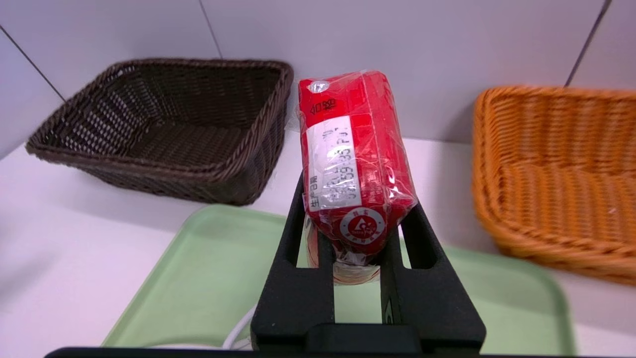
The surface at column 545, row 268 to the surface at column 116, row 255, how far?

approximately 45.1 cm

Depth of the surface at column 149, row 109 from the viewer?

approximately 51.1 cm

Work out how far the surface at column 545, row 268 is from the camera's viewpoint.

approximately 29.0 cm

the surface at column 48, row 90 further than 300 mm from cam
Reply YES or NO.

YES

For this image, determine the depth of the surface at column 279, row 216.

approximately 36.4 cm

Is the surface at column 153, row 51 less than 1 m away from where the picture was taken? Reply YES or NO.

YES

